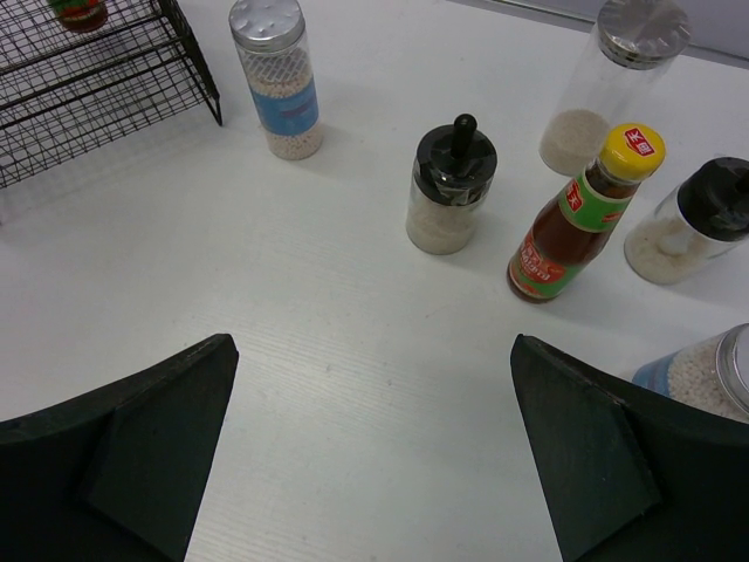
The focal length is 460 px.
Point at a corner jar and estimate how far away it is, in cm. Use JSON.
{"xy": [269, 28], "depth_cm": 34.6}
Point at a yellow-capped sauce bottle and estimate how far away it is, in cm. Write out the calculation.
Pixel: (570, 231)
Edge pixels: (561, 192), (610, 233)
Apparent size = √((610 − 561)² + (233 − 192)²) = 64 px
Physical size ≈ 4.3 cm
Distance from the camera = focal length × physical size ÷ apparent size = 460 × 4.3 ÷ 64 = 30.9 cm
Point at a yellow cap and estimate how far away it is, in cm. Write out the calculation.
Pixel: (633, 152)
Edge pixels: (607, 141), (660, 164)
Apparent size = √((660 − 607)² + (164 − 141)²) = 58 px
Physical size ≈ 3.1 cm
Distance from the camera = focal length × physical size ÷ apparent size = 460 × 3.1 ÷ 58 = 24.6 cm
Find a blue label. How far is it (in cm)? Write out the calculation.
Pixel: (293, 116)
Edge pixels: (259, 114), (317, 105)
Apparent size = √((317 − 259)² + (114 − 105)²) = 59 px
Physical size ≈ 5.4 cm
Distance from the camera = focal length × physical size ÷ apparent size = 460 × 5.4 ÷ 59 = 42.1 cm
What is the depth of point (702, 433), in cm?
6.7
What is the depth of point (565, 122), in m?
0.428
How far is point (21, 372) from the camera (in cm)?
39.4
